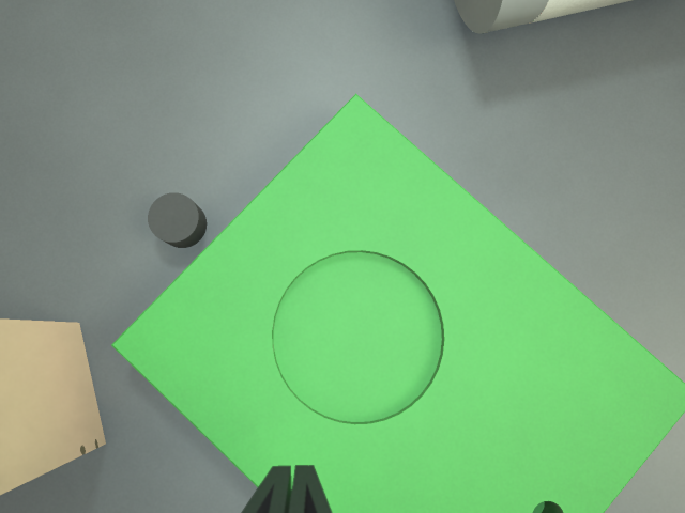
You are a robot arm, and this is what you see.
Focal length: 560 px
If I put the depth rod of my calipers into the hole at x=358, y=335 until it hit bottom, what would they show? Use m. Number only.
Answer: 0.004
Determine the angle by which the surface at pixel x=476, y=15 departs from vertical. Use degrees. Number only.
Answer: 0
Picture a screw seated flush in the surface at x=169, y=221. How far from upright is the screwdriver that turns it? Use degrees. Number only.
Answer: 0
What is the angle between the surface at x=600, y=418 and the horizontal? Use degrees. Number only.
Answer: 0
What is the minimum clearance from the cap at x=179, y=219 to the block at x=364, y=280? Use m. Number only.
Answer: 0.008
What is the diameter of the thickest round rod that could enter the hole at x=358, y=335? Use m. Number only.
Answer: 0.049
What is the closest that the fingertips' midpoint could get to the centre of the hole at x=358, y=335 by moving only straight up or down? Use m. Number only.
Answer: 0.037
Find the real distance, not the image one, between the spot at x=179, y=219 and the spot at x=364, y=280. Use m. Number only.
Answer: 0.060
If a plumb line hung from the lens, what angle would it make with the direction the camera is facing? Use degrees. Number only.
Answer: 8
